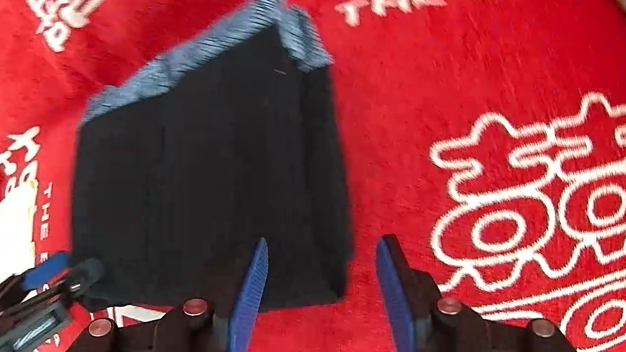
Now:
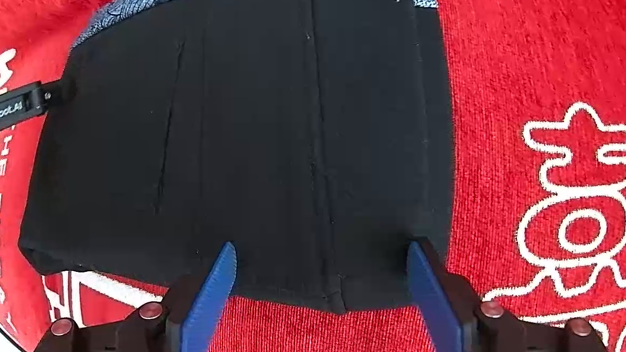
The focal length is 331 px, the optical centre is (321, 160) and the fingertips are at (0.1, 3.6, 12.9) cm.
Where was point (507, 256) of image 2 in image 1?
[424, 260]
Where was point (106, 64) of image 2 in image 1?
[113, 142]
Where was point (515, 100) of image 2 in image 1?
[424, 127]
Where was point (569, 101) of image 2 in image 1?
[476, 116]
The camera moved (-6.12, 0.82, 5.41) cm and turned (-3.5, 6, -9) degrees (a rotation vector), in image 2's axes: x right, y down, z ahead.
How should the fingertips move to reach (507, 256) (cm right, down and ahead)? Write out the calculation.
Match in image 1: (424, 260)
Lens distortion: too large to triangulate
Depth ~ 14.5 cm
Right of the camera ~ 9.6 cm
Down from the camera ~ 4.9 cm
Offset = (right, down, depth) - fingertips = (9.6, 4.9, 14.5) - (0.1, 3.6, 12.9) = (9.5, 1.3, 1.6) cm
If I closed now, would that point be between the fingertips? no
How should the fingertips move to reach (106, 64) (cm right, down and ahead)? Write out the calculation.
Match in image 1: (113, 142)
Lens distortion: large, but it mostly cancels out here
With the camera's turn undone = (113, 142) rotated by (3.5, -6, 9) degrees = (67, 81)
Shift in x = 67 - 106 = -39 px
Pixels from centre = 67 - 321 = -254 px
Depth = (focal length * move right - pixels from centre * move ahead) / shift = (331 * (-6.12) - (-254) * 5.41) / (-39) = (-2025.72 - (-1374.14)) / (-39) = -651.58 / (-39) = 16.7 cm
Right of the camera ~ -13.3 cm
Down from the camera ~ -5.9 cm
Offset = (right, down, depth) - fingertips = (-13.3, -5.9, 16.7) - (0.1, 3.6, 12.9) = (-13.4, -9.5, 3.8) cm
If I closed now, would that point be between the fingertips? no
